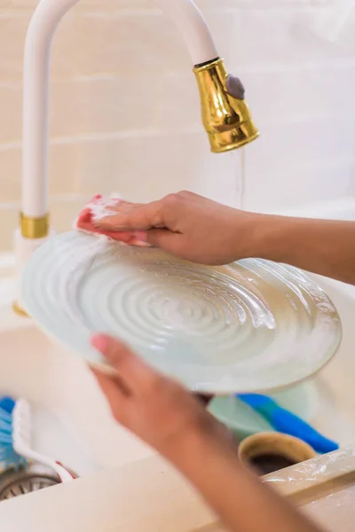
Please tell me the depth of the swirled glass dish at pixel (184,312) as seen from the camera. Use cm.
93.5
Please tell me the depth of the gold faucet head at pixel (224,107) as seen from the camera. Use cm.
94.1
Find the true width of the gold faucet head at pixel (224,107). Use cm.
4.4
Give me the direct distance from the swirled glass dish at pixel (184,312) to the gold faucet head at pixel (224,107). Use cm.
20.9
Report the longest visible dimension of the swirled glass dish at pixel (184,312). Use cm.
31.6
